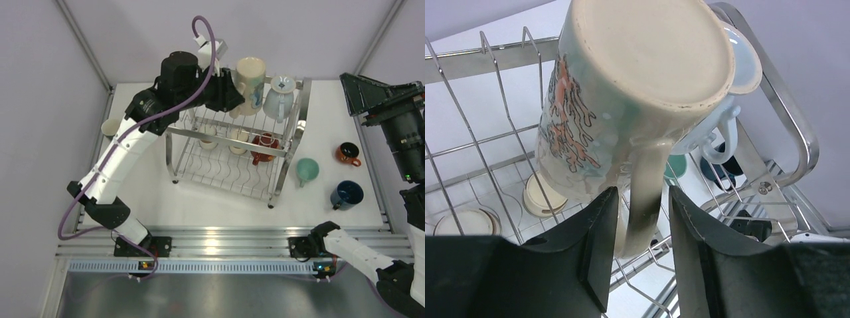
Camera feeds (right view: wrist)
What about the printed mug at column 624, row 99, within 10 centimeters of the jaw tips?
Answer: Yes
